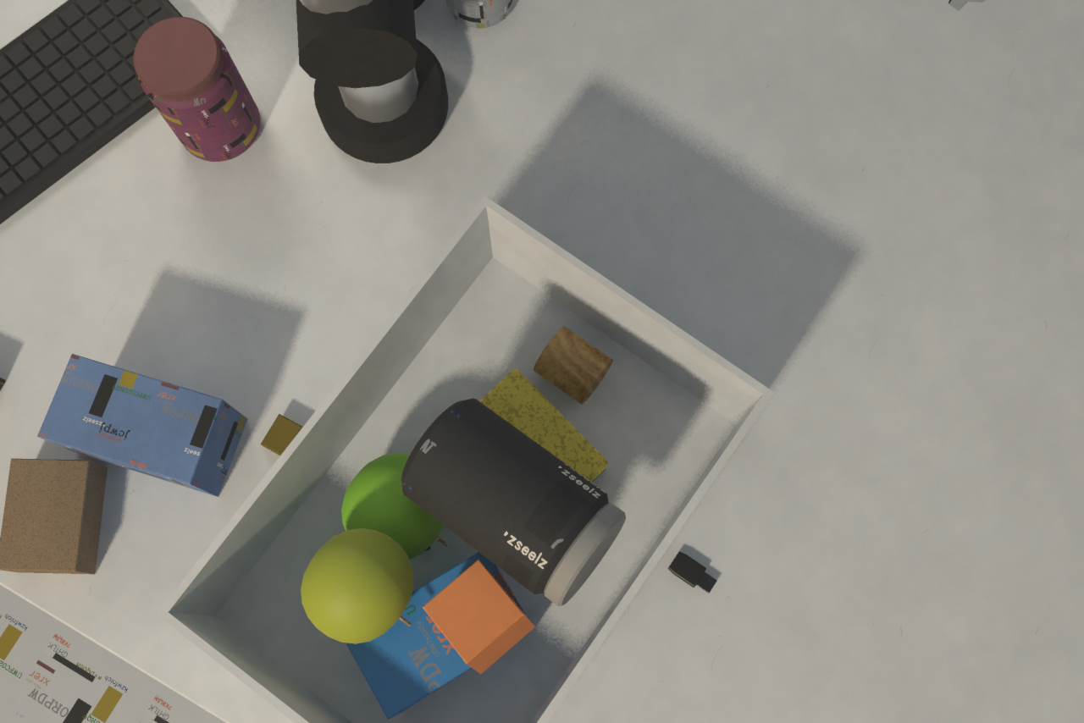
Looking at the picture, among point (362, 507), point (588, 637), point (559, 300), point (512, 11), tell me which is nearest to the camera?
point (362, 507)

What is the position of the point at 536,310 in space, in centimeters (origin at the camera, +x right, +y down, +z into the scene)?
(-0.5, -4.3, 95.4)

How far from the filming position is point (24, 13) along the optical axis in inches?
40.37

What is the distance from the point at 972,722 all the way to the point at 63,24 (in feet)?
3.16

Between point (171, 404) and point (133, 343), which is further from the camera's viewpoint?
point (133, 343)

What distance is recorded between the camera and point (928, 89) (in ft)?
3.30

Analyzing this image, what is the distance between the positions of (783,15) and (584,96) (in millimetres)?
198

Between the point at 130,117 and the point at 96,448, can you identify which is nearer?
the point at 96,448

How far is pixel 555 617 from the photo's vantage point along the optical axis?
2.930 feet

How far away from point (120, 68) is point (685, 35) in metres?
0.50

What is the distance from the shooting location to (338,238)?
0.97m

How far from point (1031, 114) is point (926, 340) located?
23.4 cm

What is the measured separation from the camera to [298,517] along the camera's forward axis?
0.91m

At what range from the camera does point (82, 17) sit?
1.01 metres

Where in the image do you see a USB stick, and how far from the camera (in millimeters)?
[691,572], 897 millimeters

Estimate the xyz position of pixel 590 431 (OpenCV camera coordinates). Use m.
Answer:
(0.040, 0.057, 0.929)

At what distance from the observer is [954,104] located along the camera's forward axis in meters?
1.00

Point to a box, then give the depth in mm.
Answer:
(144, 425), 855 mm

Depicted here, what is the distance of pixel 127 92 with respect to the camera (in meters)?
0.99
